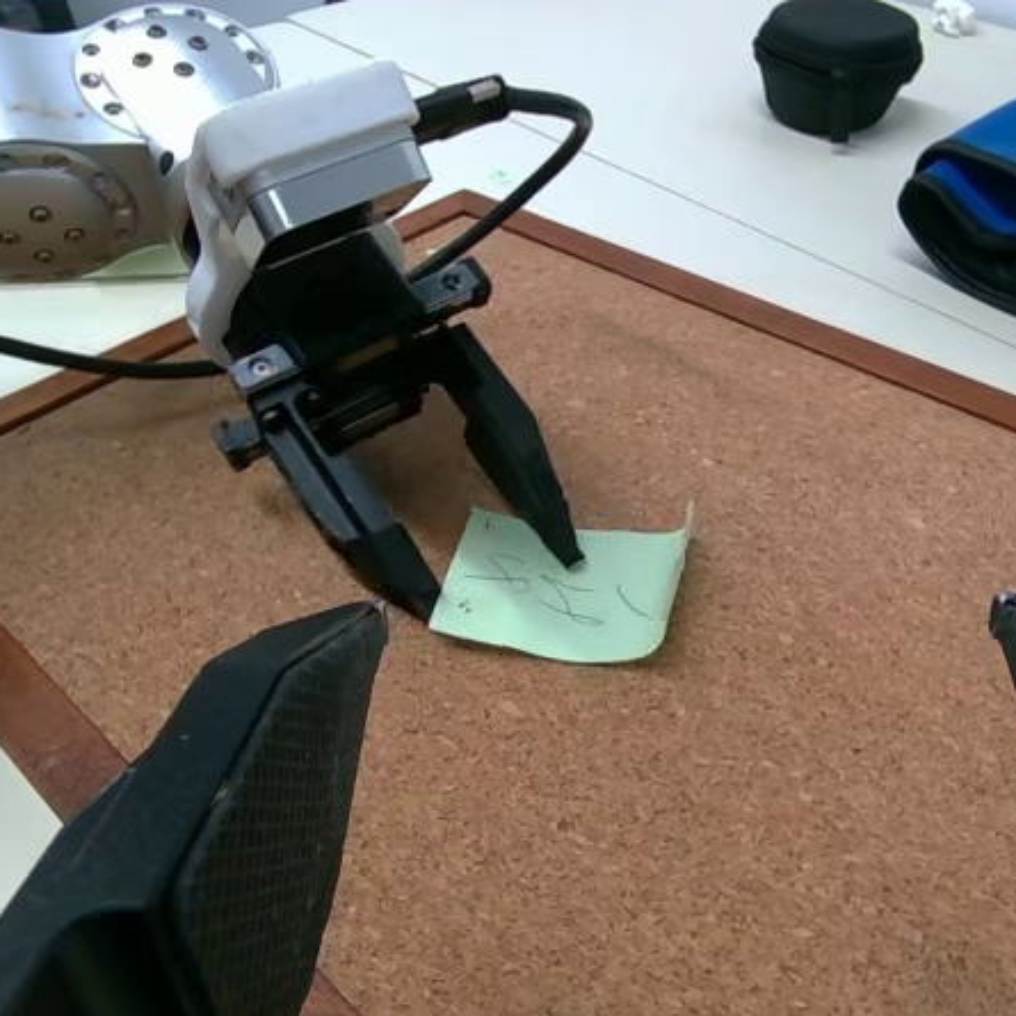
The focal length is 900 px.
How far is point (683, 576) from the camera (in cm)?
25.4
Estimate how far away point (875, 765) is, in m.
0.21
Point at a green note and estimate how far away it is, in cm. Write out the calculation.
Pixel: (569, 585)
Endpoints: (441, 583), (679, 583)
Size in pixels = 679 − 441 = 238 px
Physical size ≈ 6.6 cm
Depth = focal length × physical size ÷ size in pixels = 900 × 6.6 ÷ 238 = 25.0 cm
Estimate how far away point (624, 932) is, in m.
0.18
